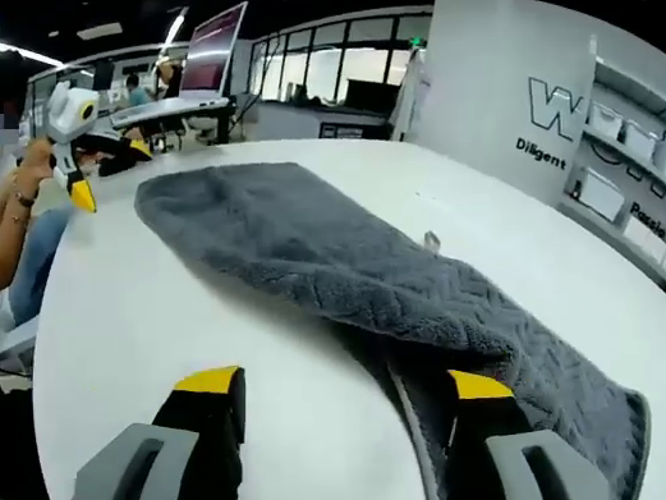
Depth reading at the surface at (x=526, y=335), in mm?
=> about 197 mm
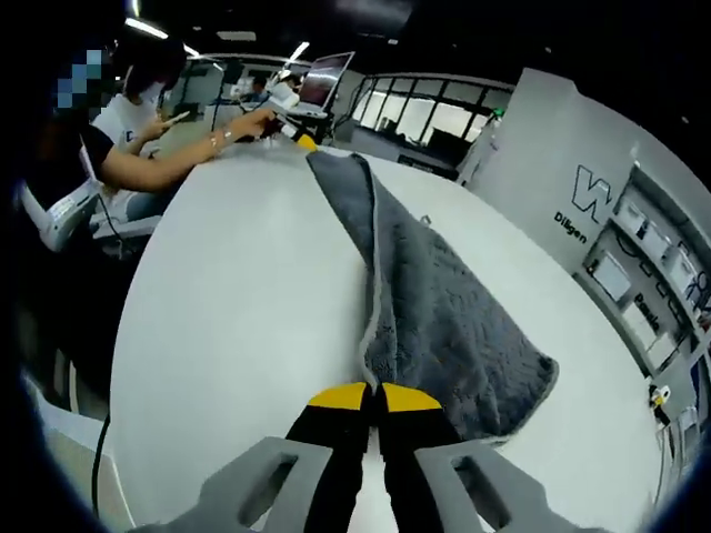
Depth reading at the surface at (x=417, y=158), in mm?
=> about 2287 mm
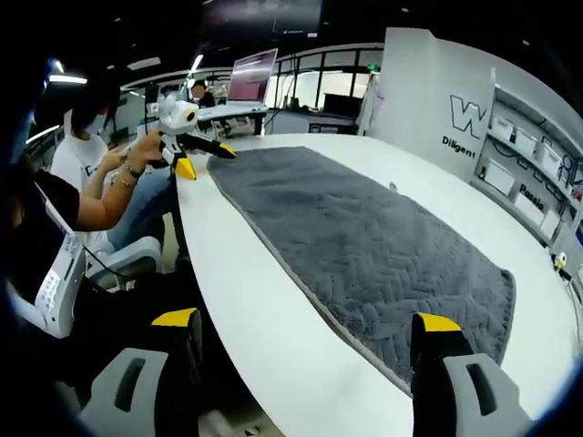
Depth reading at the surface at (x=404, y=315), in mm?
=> about 155 mm
